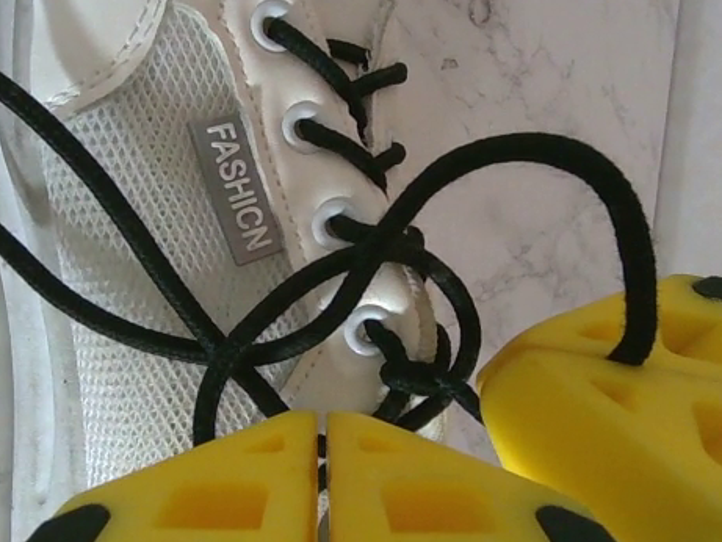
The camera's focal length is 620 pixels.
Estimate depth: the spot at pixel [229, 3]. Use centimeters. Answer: 10.6 centimeters
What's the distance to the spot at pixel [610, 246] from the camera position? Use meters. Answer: 0.494 meters
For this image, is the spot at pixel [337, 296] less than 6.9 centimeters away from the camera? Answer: No
